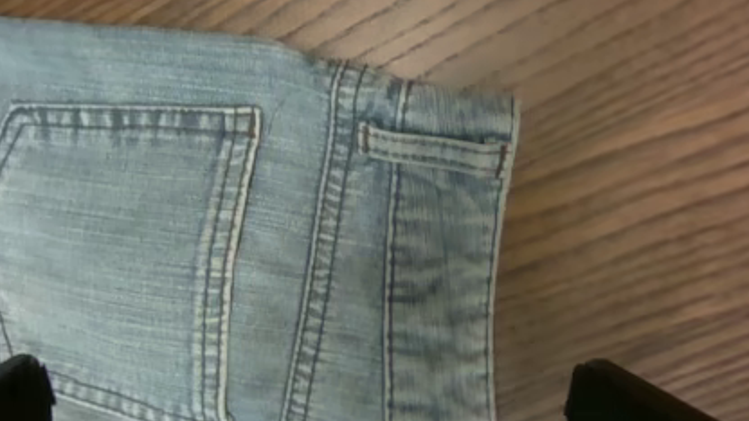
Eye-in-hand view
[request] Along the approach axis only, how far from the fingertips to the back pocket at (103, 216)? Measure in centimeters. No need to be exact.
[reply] 15 centimeters
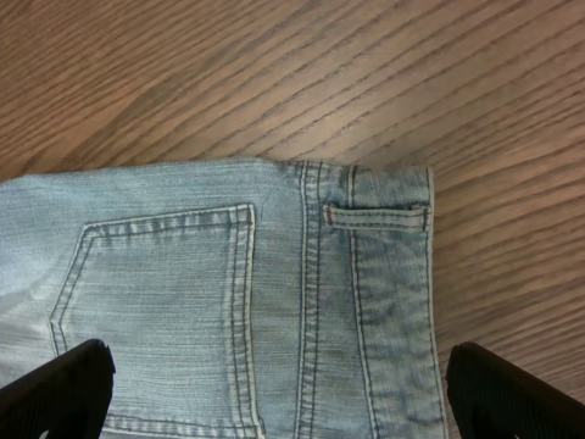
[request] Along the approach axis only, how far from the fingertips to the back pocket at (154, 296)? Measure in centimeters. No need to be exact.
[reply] 13 centimeters
